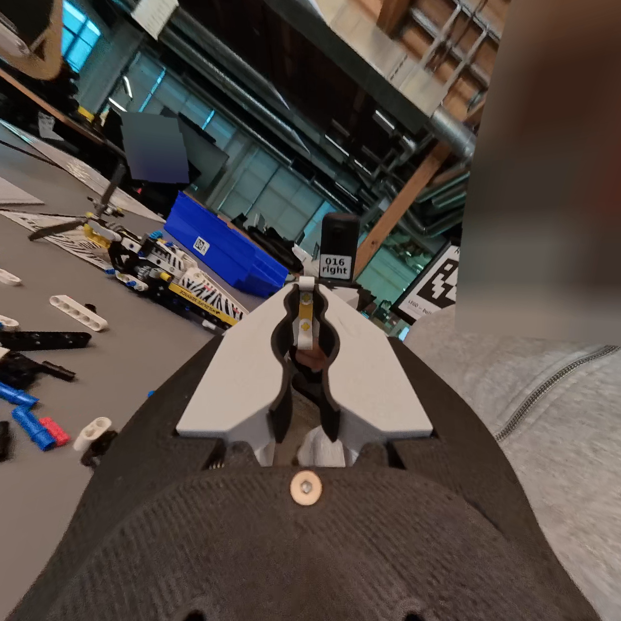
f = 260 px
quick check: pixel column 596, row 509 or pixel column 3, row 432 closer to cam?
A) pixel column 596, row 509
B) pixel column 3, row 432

B)

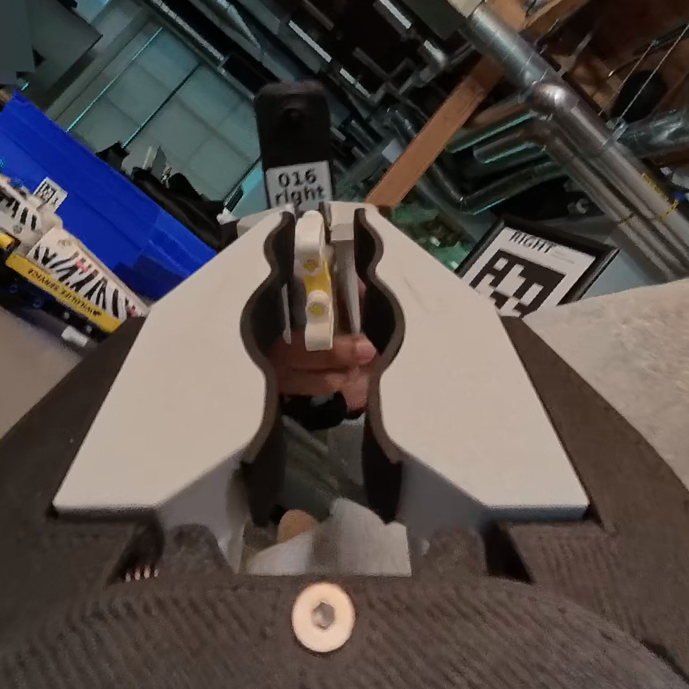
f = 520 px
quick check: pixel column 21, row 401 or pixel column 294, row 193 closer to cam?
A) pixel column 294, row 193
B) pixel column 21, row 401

B)

